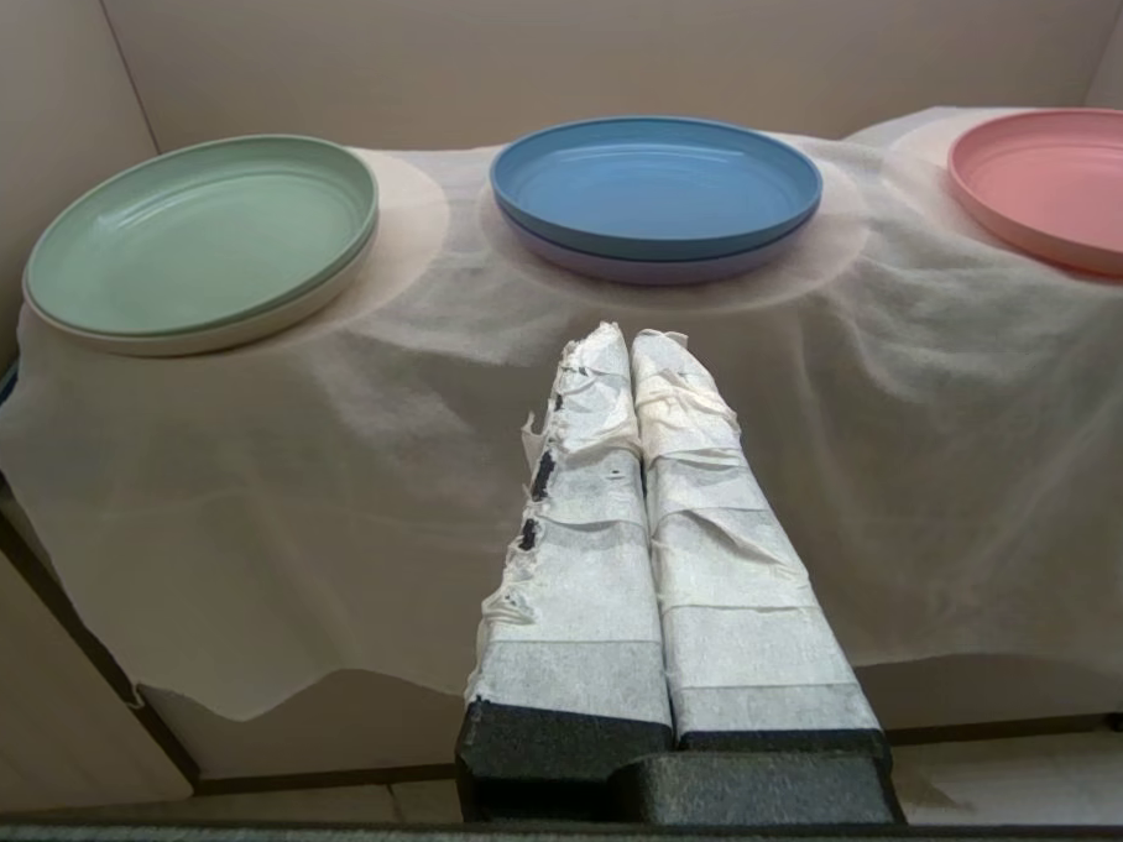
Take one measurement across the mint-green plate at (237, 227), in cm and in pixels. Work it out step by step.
Physical span ≈ 19.3 cm
Opposite edges: (25, 281), (376, 193)
Span in pixels = √((376 − 25)² + (281 − 193)²) = 362 px
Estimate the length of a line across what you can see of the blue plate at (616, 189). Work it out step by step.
Physical span ≈ 19.3 cm
Opposite edges: (494, 189), (820, 189)
Span in pixels = 820 − 494 = 326 px
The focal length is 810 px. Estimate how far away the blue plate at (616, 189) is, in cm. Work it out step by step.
Depth = focal length × physical span ÷ span in pixels = 810 × 19.3 ÷ 326 = 48.0 cm
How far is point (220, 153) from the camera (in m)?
0.52
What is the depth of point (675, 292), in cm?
43.0
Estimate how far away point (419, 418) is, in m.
0.41
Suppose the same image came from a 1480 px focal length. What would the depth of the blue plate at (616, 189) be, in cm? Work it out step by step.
Depth = focal length × physical span ÷ span in pixels = 1480 × 19.3 ÷ 326 = 87.6 cm
